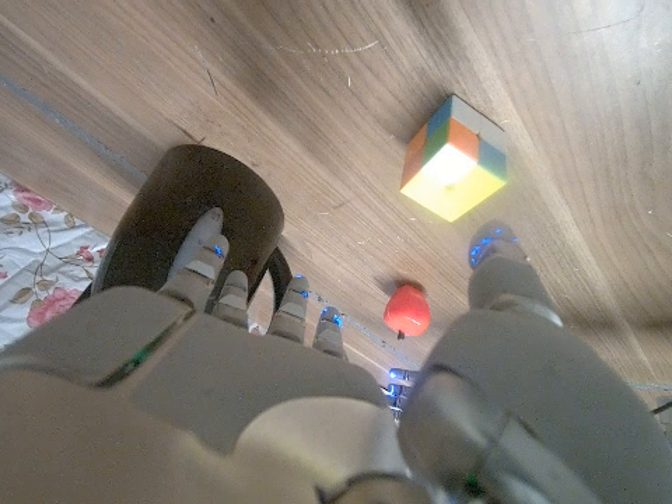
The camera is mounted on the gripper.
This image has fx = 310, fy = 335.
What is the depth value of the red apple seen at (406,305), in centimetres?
39.2
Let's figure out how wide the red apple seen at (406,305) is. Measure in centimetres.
5.3
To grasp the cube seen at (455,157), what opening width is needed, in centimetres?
6.7
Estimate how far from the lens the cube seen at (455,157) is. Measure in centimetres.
19.3
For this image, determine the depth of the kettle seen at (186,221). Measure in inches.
11.0
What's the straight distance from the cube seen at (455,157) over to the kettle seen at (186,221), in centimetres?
22.1
